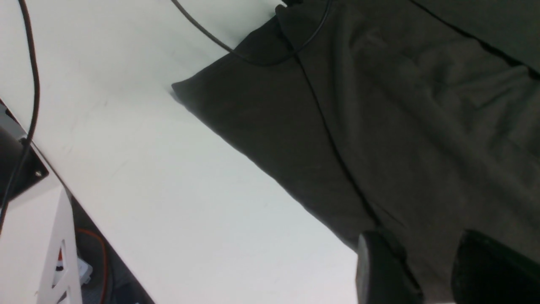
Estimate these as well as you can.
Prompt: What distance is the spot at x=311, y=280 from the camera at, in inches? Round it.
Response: 15 in

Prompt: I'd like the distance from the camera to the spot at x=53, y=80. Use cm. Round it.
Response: 56 cm

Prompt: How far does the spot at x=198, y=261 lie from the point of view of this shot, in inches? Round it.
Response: 15 in

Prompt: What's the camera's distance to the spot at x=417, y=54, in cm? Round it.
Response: 51 cm

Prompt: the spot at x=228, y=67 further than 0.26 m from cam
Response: yes

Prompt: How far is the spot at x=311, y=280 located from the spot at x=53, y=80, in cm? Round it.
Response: 47 cm

